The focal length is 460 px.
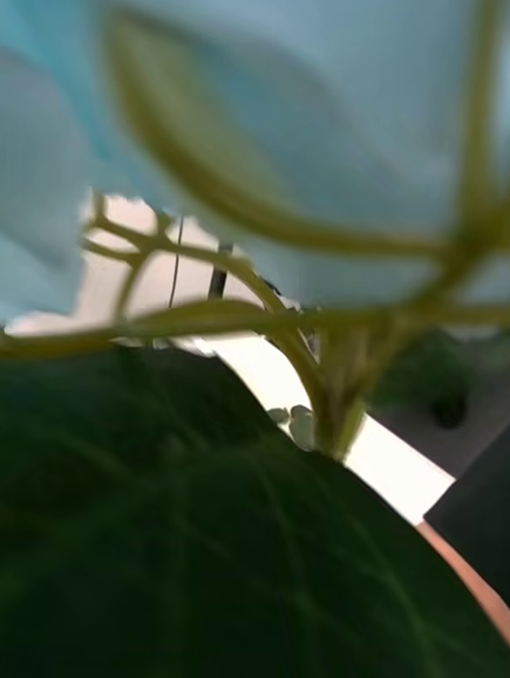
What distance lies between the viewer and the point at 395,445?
0.63 m

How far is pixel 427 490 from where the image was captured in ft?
1.82

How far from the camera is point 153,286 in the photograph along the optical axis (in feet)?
4.17

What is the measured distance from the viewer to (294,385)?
0.80 metres
